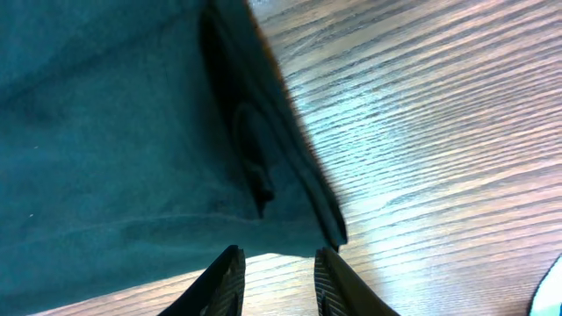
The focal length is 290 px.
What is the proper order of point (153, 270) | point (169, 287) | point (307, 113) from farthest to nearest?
point (169, 287) → point (153, 270) → point (307, 113)

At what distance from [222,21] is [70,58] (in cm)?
5.8

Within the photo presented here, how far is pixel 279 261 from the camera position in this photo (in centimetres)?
18.7

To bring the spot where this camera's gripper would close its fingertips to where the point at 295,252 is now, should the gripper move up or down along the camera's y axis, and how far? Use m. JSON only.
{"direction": "down", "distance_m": 0.024}

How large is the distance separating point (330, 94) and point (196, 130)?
0.189ft

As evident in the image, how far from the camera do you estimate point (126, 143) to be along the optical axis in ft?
0.41

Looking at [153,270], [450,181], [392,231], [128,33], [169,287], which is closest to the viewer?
[128,33]

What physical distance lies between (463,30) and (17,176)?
0.669 feet

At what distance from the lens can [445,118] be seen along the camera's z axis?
0.12 m

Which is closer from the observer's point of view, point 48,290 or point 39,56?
point 39,56

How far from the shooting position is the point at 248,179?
13.7cm

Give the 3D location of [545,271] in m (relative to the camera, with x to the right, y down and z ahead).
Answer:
(0.173, 0.075, 0.184)

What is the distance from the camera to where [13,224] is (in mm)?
162

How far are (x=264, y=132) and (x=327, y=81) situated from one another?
33mm

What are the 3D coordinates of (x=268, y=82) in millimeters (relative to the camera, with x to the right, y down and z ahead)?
(-4, -28, 109)

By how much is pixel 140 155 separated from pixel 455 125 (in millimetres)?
138

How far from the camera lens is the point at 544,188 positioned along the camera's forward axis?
0.456 ft

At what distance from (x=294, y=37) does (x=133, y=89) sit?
0.07 meters

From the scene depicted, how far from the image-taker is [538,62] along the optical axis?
101 millimetres

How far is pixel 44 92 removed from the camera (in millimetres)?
112

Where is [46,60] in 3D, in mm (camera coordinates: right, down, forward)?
(-85, -35, 104)

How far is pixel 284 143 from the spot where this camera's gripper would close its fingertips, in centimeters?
5.1

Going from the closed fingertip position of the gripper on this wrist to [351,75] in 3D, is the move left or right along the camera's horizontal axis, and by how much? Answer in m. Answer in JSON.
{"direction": "right", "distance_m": 0.028}

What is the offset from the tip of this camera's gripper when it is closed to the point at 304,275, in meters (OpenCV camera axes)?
(0.018, 0.047, 0.102)

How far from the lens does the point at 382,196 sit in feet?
0.48

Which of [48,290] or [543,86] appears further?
[48,290]

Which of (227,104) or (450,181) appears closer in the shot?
(227,104)
